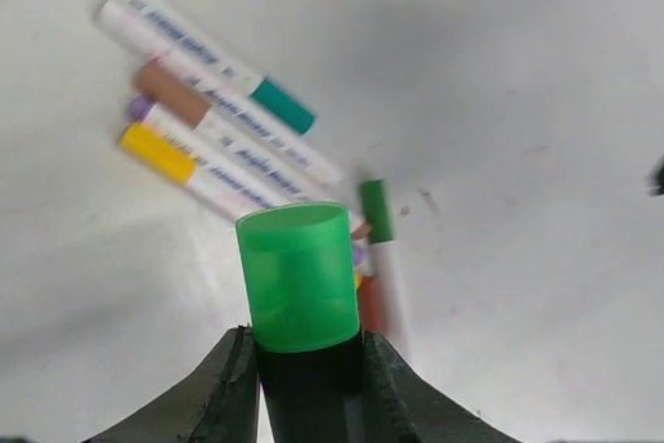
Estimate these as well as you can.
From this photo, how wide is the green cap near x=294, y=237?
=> approx. 0.025 m
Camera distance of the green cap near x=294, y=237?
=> approx. 0.122 m
